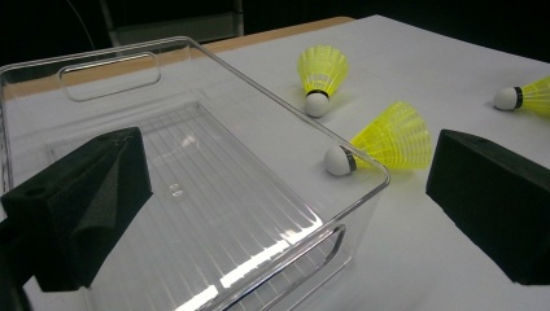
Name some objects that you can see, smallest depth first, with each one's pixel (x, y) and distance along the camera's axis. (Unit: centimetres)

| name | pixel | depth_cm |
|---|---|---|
| clear plastic bin | [254, 204] | 22.0 |
| yellow shuttlecock | [398, 138] | 22.4 |
| yellow shuttlecock | [322, 69] | 32.0 |
| yellow shuttlecock | [535, 96] | 32.3 |

